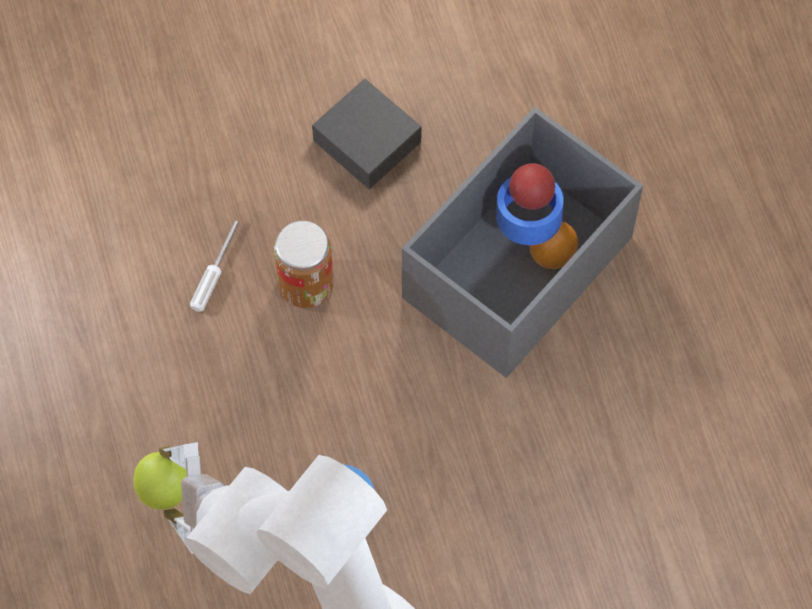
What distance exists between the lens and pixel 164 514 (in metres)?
3.046

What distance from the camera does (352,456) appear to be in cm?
321.9

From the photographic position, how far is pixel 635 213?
3.281 metres

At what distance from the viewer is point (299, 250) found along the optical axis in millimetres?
3198

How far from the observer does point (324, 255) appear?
319.7 cm

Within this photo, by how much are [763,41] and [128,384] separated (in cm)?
112.6

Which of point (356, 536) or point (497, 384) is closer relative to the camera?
point (356, 536)

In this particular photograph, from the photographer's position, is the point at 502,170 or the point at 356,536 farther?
the point at 502,170

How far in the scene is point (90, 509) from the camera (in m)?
3.186

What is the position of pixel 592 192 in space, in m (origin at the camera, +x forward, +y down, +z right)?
(3.324, -0.167, 0.277)

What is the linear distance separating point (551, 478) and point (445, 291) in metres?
0.309

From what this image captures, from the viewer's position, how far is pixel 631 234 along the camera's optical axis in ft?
10.981

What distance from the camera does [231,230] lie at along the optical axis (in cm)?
335.1

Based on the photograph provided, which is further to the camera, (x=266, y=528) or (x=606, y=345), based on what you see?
(x=606, y=345)

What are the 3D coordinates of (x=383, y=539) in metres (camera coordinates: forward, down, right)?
(3.168, 0.332, -0.032)

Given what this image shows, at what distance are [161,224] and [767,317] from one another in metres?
0.916

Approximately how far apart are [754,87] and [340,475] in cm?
116.1
